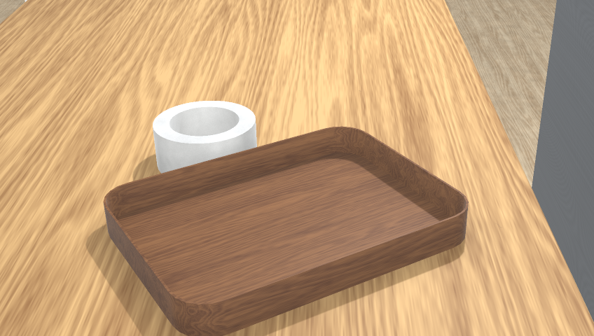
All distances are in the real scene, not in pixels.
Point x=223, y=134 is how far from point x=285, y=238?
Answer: around 6.1 inches
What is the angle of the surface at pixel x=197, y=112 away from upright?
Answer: around 0 degrees
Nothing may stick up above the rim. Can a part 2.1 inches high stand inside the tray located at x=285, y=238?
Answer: no
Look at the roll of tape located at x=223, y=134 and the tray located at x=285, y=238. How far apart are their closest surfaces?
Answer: around 0.2 inches
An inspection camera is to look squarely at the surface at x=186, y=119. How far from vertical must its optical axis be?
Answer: around 90 degrees
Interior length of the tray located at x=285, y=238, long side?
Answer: around 11.4 inches
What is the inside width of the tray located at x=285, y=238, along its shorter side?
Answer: around 8.5 inches
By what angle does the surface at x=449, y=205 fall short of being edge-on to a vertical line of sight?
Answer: around 0 degrees
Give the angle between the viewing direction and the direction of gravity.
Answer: around 62 degrees
